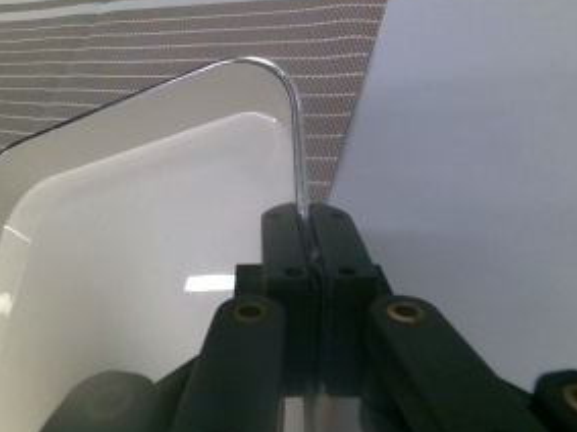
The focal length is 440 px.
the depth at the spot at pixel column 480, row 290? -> 16.4 cm
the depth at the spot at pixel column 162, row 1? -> 30.9 cm
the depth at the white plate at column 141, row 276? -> 19.2 cm
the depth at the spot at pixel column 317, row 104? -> 22.6 cm
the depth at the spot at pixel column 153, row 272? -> 19.1 cm
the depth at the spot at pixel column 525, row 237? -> 16.8 cm
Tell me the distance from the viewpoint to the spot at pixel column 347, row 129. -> 21.3 cm
